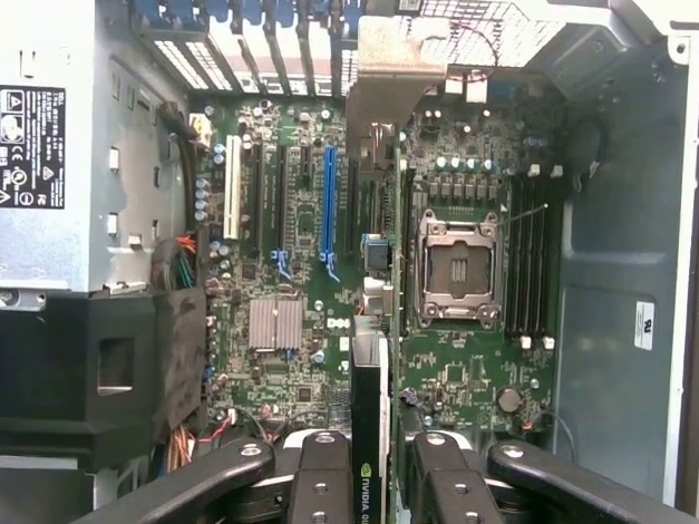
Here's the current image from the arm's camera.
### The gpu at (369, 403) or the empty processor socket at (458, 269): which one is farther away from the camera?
empty processor socket

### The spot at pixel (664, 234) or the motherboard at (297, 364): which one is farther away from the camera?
motherboard at (297, 364)

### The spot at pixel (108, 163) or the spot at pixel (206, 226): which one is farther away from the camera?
spot at pixel (206, 226)

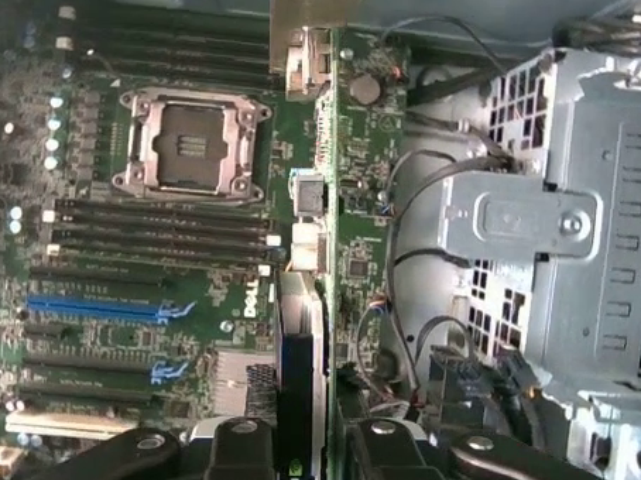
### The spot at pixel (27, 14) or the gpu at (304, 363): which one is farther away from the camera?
spot at pixel (27, 14)

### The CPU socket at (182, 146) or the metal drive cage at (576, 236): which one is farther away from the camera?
CPU socket

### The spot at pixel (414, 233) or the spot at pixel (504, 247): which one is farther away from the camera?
spot at pixel (414, 233)

